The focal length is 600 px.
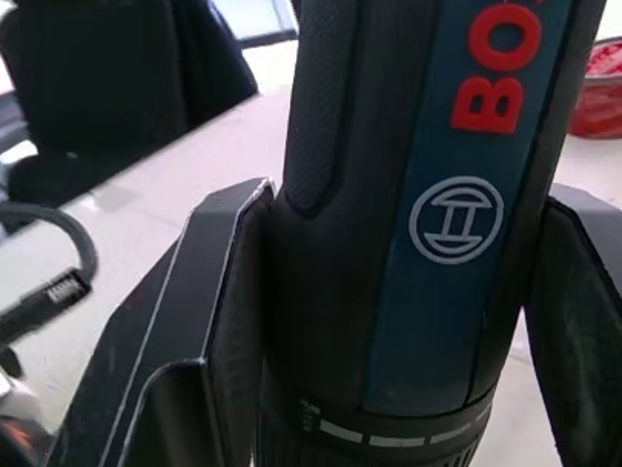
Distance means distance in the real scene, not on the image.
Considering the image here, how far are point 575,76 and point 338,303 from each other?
3.9cm

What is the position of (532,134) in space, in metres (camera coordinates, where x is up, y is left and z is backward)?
(0.011, -0.025, -0.066)

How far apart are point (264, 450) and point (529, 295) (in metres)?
0.050

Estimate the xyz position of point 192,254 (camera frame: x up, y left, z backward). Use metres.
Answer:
(-0.002, 0.014, -0.071)

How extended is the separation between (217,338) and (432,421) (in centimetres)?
3.9

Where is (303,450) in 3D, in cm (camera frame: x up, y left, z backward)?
(-3.2, 0.1, -9.4)

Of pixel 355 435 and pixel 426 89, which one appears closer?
pixel 426 89

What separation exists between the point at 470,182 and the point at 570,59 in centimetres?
1.7

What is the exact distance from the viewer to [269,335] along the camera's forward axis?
89 millimetres

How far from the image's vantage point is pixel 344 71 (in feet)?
0.214

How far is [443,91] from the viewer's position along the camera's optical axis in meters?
0.063

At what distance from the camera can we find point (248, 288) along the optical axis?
0.252ft

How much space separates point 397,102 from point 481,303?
0.029 metres

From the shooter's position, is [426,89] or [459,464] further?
[459,464]

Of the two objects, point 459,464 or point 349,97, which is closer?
point 349,97

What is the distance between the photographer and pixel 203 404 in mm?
63

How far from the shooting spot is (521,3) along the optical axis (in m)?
0.059

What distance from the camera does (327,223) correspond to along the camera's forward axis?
7.3 centimetres

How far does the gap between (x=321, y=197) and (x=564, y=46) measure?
0.032 meters

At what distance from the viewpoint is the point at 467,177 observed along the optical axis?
6.8 centimetres

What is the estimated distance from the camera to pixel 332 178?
7.0 cm
